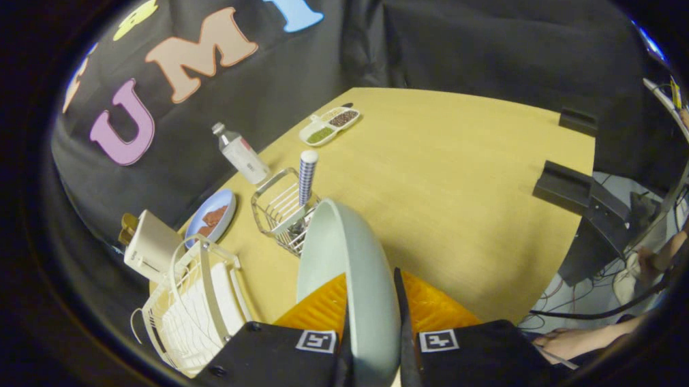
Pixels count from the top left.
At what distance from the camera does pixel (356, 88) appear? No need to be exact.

roughly 85 cm

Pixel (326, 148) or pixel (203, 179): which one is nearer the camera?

pixel (326, 148)

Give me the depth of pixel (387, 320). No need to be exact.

roughly 7 cm

